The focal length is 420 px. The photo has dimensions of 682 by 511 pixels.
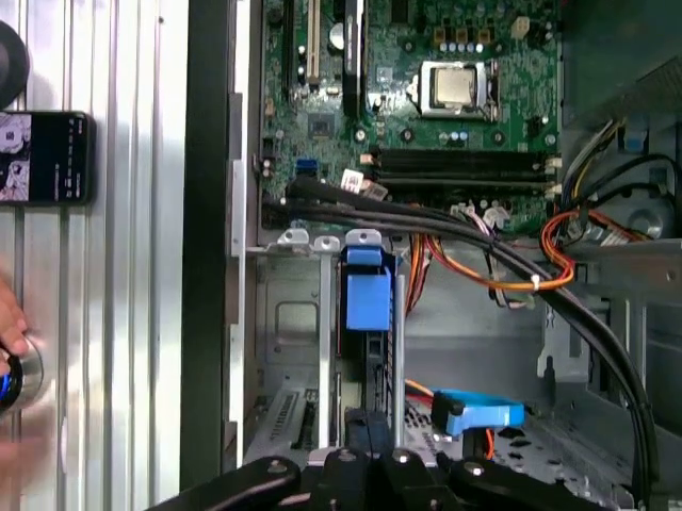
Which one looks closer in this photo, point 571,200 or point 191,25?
point 191,25

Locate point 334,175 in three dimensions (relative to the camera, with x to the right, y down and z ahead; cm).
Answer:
(-0.6, -7.0, 34.5)

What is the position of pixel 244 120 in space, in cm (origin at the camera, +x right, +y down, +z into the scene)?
(-4.5, -6.5, 19.6)

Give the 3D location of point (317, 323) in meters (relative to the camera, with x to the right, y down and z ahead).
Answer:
(-0.021, 0.053, 0.357)

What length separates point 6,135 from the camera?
1.147ft

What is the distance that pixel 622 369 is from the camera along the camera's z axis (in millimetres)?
234

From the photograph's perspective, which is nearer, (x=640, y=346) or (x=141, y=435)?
(x=640, y=346)

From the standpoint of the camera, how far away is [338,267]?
0.212 meters

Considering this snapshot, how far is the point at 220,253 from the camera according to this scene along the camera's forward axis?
0.617ft

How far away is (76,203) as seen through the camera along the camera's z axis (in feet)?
1.146

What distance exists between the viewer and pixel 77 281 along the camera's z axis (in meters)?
0.362

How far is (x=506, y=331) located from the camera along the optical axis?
36.1cm

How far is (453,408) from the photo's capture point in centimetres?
16.7

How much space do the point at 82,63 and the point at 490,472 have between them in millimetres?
433

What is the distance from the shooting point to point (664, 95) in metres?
0.285

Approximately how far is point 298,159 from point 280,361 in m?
0.169

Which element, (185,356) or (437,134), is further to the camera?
(437,134)

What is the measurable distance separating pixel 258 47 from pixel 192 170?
20.4cm

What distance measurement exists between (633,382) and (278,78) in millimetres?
325

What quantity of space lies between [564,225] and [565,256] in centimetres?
4.3

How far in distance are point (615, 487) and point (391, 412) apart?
0.426 feet

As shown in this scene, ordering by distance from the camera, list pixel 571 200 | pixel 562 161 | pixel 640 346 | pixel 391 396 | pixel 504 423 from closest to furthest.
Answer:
pixel 504 423 < pixel 391 396 < pixel 640 346 < pixel 571 200 < pixel 562 161

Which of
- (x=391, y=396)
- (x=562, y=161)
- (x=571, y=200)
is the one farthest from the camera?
(x=562, y=161)
